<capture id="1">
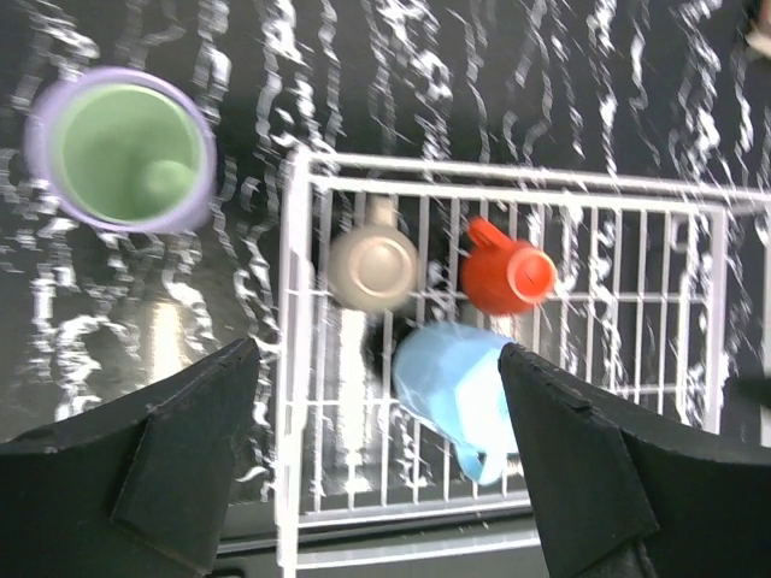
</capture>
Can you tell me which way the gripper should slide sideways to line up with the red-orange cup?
Right
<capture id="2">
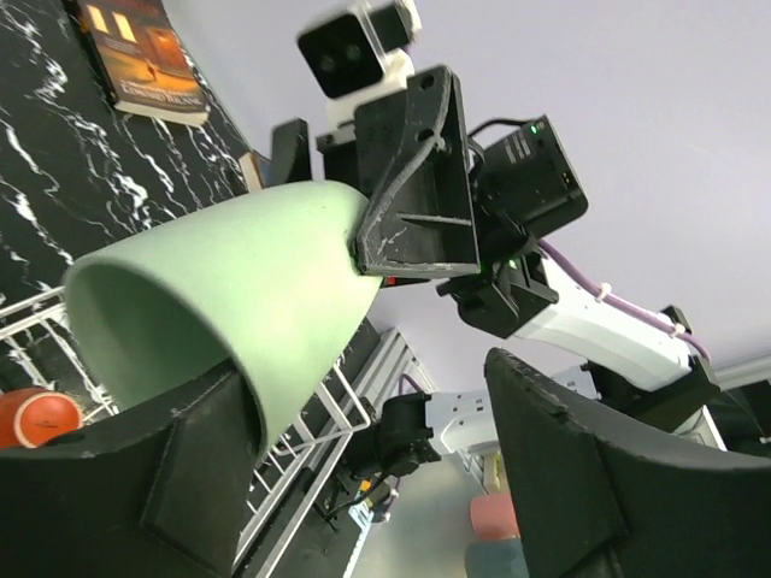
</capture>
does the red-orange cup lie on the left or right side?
Left
